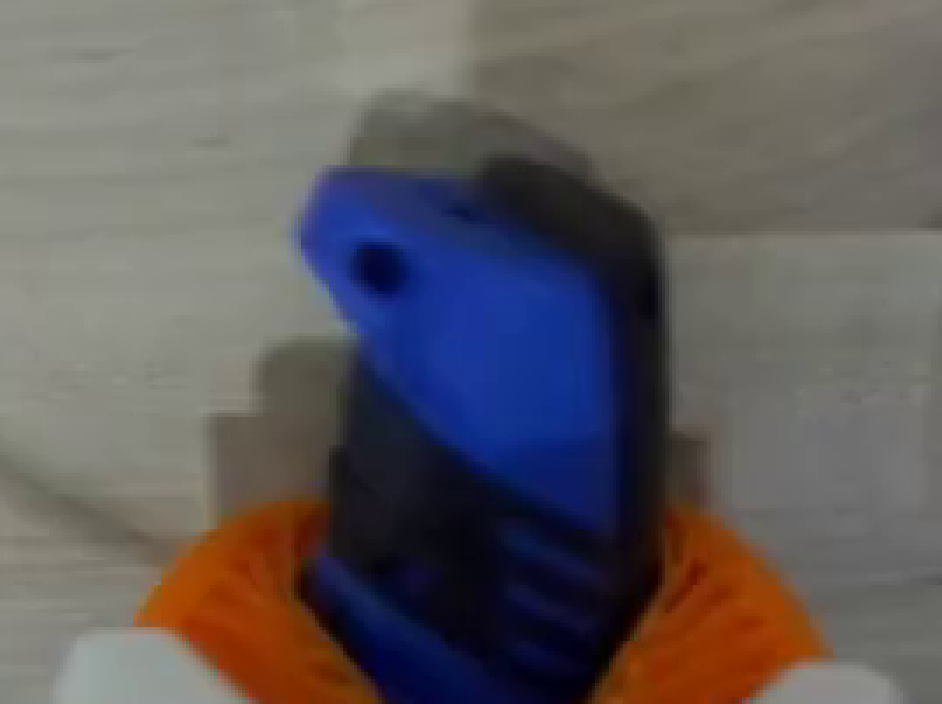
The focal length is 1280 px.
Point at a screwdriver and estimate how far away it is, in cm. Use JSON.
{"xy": [495, 316], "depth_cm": 16.7}
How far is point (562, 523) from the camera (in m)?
0.17
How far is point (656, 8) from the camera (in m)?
0.17
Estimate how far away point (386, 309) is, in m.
0.17
